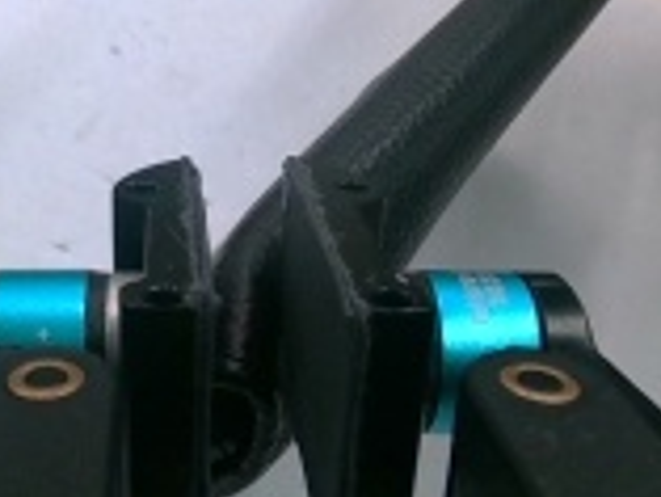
In this picture, how far from the camera is the spot at pixel (604, 200) in cm? Answer in a sentence.
=> From the lens, the spot at pixel (604, 200) is about 28.4 cm away.
how far away is the spot at pixel (351, 61) from the camera in this shot
Use cm. Answer in a sentence.
=> From where the picture was taken, the spot at pixel (351, 61) is about 31.0 cm away.
Judging by depth only, is the spot at pixel (587, 284) nearer to the viewer than the spot at pixel (553, 31)? (yes/no)
=> No
how far away is the spot at pixel (566, 360) from the camera in this shot
Use cm. Answer in a sentence.
=> Relative to the camera, the spot at pixel (566, 360) sits at a depth of 8.2 cm.
Find the depth of the spot at pixel (145, 478). Use cm. Answer in a sentence.
=> The spot at pixel (145, 478) lies at roughly 8.3 cm from the camera.
What's the camera's distance to the spot at pixel (494, 221) in cm? Answer in a sentence.
=> The image puts the spot at pixel (494, 221) at a depth of 26.8 cm.
